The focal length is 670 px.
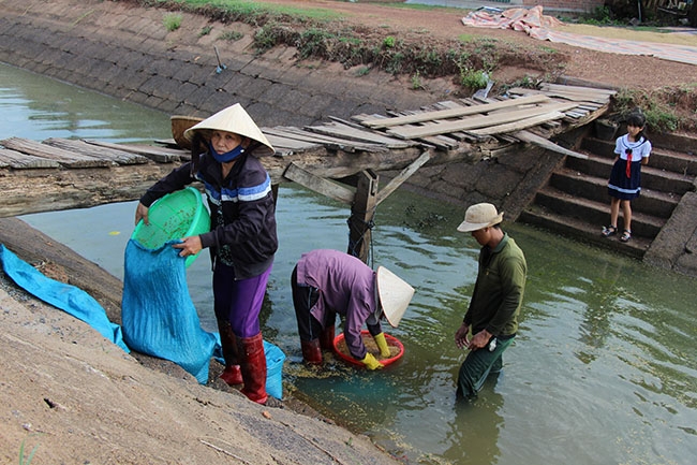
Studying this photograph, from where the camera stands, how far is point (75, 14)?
21.5 meters

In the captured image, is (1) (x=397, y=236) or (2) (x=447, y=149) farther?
(1) (x=397, y=236)

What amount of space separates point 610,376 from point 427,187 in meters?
5.57

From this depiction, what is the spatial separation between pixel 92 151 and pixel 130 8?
17699 millimetres

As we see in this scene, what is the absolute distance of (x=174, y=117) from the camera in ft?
16.5

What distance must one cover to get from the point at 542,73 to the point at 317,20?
635 centimetres

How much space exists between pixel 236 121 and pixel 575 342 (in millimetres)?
4184

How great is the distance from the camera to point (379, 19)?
54.3 ft

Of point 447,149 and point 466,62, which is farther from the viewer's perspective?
point 466,62

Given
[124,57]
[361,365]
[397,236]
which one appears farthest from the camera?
[124,57]

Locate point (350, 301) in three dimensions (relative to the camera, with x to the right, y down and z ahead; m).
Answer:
(0.01, 0.52, 5.14)

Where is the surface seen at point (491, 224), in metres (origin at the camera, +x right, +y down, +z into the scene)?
(0.99, -0.05, 4.65)

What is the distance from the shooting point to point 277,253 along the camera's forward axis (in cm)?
805

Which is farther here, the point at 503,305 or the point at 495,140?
the point at 495,140

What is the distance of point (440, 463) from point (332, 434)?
3.15 feet

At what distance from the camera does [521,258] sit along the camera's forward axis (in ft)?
15.5

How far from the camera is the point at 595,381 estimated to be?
5.80 metres

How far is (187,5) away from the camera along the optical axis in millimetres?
18969

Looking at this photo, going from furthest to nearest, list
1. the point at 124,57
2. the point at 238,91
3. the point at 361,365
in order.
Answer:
the point at 124,57 > the point at 238,91 > the point at 361,365

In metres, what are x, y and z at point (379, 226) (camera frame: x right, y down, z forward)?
(0.43, -0.09, 9.38)

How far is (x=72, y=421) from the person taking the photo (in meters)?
2.61

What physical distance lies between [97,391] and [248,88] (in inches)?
513

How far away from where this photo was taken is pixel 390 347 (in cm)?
595
